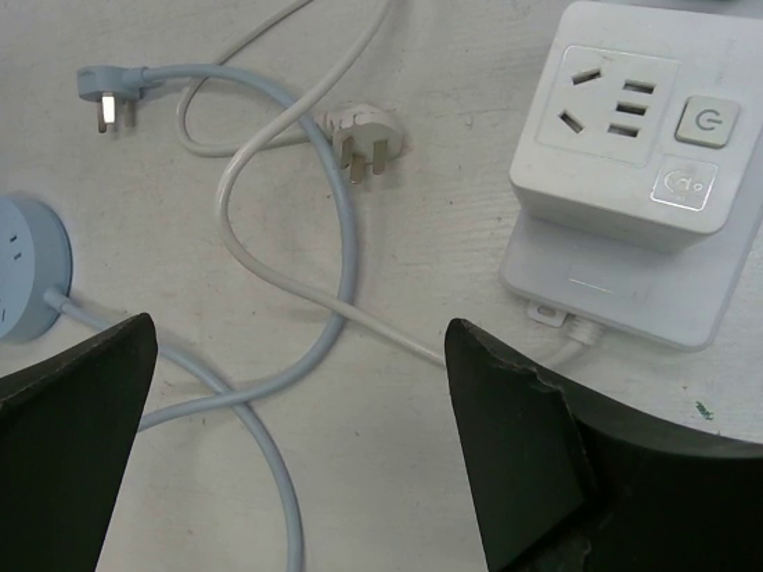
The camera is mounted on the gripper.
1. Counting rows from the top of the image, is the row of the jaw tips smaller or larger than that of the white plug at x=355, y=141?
larger
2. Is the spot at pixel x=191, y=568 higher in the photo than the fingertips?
no
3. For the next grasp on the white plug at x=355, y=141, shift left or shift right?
right
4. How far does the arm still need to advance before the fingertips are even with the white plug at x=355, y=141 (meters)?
0.132
